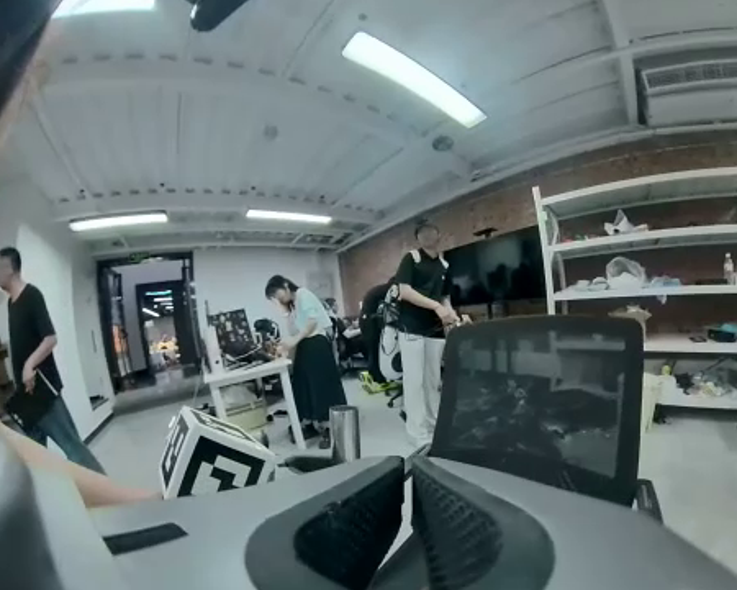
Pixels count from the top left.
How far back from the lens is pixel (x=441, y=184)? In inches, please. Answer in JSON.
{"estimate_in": 139.3}

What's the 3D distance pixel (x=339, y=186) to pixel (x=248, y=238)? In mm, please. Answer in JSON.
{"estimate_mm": 2255}

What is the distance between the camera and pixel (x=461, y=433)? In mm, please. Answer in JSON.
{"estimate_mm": 543}

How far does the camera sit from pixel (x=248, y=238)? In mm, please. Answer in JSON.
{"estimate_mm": 4767}

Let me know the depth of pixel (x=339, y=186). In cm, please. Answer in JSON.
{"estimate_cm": 367.0}

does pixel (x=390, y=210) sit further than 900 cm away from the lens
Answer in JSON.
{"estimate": false}

